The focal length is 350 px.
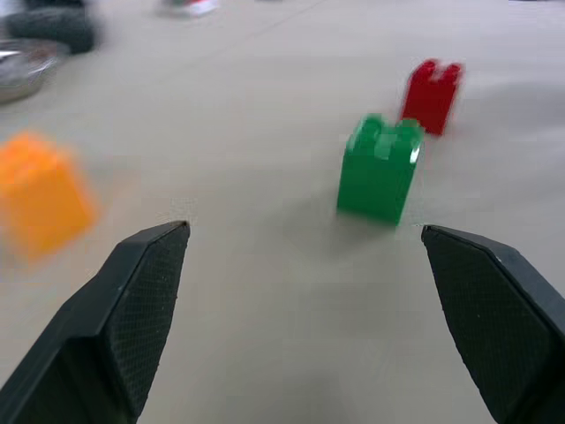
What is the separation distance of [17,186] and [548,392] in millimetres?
184

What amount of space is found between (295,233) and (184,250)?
8.4cm

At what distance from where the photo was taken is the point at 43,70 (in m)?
0.346

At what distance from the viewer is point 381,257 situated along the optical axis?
0.522 ft

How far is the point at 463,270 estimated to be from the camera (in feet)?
0.265

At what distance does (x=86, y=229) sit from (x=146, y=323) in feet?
0.422

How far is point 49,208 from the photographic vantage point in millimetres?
159

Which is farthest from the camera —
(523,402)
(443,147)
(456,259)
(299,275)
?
(443,147)

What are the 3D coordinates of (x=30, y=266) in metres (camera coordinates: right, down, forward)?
(-0.114, 0.024, 0.155)

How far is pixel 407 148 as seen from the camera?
0.521ft

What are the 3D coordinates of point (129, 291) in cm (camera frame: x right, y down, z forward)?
(-2.8, 1.4, 6.4)

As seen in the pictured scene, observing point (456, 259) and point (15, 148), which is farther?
point (15, 148)

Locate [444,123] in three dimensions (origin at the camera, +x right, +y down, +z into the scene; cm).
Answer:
(11.6, -6.5, 24.8)

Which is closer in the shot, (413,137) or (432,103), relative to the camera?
(413,137)

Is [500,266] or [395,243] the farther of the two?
[395,243]

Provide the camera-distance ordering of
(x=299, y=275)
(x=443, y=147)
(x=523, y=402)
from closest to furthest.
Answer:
(x=523, y=402), (x=299, y=275), (x=443, y=147)

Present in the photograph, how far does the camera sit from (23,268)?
0.507ft

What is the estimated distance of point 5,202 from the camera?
0.145 meters

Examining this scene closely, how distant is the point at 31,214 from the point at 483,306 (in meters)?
0.177

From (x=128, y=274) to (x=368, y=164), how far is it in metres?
0.128

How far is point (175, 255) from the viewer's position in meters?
0.089

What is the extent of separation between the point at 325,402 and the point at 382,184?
0.106 metres

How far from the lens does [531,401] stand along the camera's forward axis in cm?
6.0
